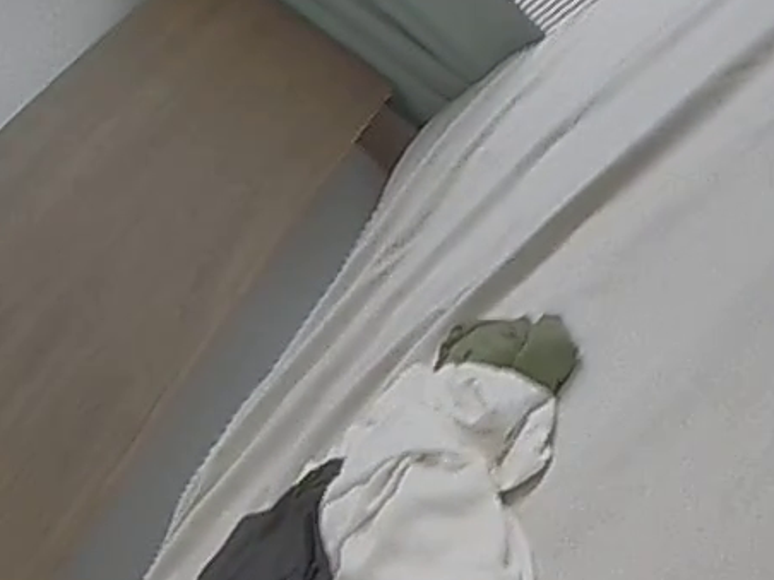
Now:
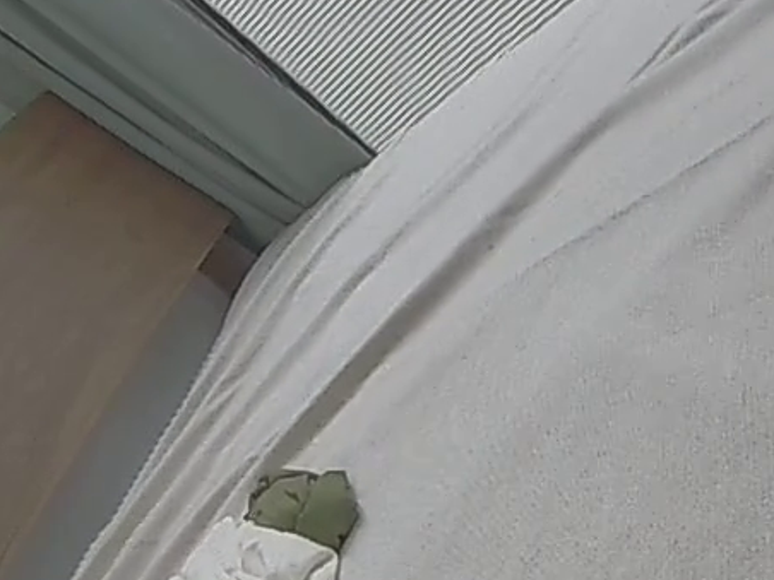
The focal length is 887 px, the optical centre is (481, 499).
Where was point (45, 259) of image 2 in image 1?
[207, 116]
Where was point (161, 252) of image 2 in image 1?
[322, 118]
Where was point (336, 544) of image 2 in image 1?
[554, 387]
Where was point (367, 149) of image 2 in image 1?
[538, 27]
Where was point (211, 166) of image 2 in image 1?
[377, 35]
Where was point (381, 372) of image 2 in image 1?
[591, 224]
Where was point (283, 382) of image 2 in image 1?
[469, 238]
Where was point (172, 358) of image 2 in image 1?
[328, 226]
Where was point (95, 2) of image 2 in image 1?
out of view
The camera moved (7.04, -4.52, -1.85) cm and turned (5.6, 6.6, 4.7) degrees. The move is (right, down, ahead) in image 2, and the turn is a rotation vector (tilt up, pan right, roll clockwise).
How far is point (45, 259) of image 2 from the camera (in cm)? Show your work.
Same point in image 1: (207, 116)
Lens distortion: too large to triangulate
Depth by eye: about 121.4 cm
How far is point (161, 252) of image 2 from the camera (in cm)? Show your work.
Same point in image 1: (322, 118)
Lens distortion: too large to triangulate
Depth by eye: about 135.2 cm
